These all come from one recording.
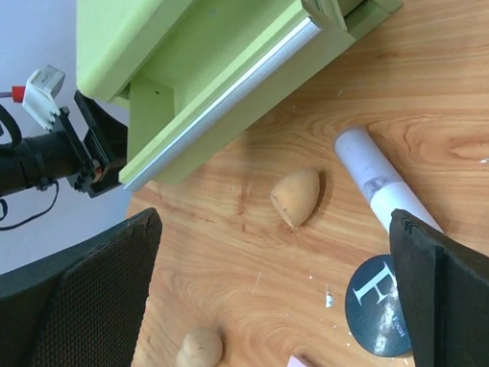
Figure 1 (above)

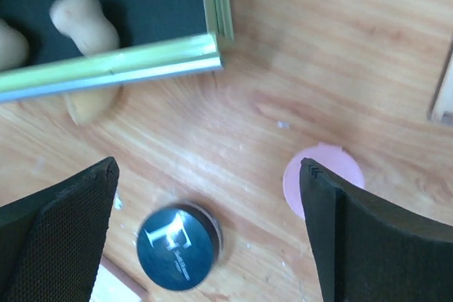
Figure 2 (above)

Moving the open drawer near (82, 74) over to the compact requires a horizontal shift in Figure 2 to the right.
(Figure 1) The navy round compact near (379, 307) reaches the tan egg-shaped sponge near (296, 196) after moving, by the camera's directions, 5.2 centimeters left, 6.6 centimeters up and 8.5 centimeters forward.
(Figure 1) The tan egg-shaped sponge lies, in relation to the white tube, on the left side of it in the image.
